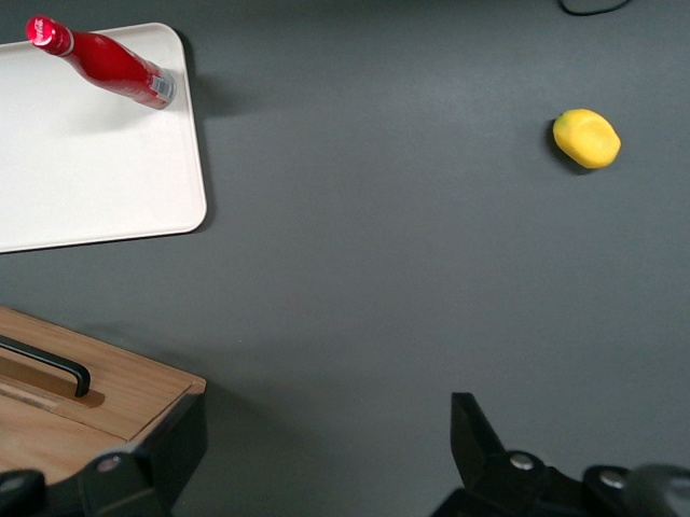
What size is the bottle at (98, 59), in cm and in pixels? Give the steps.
Actual size ≈ 17.2 cm
Endpoints: (31, 19), (170, 101)
Size in the image = √((170 - 31)² + (101 - 19)²) = 161 px
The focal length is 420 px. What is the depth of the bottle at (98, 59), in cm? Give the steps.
Depth = focal length × actual size / size in the image = 420 × 17.2 / 161 = 44.9 cm
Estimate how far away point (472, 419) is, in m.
0.12
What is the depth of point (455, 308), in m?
0.56
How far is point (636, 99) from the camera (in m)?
0.52
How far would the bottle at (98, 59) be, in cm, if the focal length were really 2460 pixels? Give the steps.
Depth = focal length × actual size / size in the image = 2460 × 17.2 / 161 = 262.8 cm
